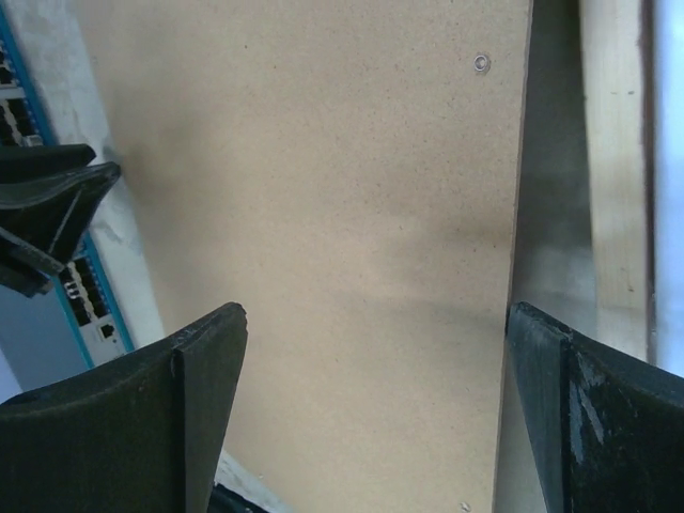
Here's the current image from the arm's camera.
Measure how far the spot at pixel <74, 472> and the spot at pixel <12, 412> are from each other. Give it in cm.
1.2 centimetres
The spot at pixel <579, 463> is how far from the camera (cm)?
9.1 centimetres
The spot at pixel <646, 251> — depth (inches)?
5.4 inches
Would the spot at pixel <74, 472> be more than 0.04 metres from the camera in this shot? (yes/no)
Yes
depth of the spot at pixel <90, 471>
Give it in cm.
7.2 centimetres
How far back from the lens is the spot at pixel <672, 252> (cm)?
13.8 centimetres
